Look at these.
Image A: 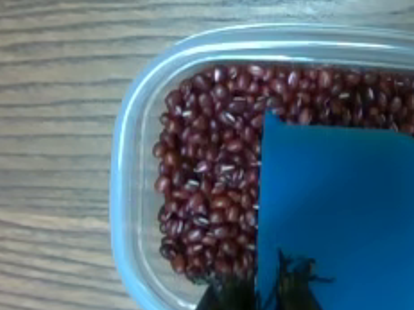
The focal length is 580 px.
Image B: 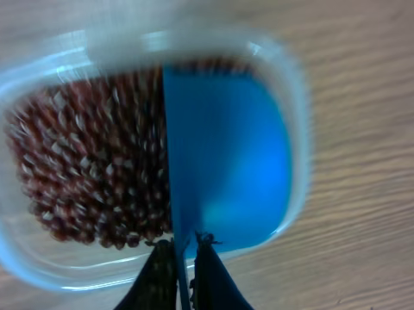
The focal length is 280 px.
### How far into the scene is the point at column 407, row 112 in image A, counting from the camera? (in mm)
227

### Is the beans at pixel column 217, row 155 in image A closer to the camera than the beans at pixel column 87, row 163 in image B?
No.

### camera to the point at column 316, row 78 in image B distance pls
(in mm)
210

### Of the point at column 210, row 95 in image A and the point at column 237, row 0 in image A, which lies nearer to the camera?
point at column 210, row 95 in image A

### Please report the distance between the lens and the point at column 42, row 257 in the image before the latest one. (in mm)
313

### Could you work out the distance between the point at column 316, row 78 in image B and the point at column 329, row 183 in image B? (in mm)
89

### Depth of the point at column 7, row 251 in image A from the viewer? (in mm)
316

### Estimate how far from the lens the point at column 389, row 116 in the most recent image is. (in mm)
234

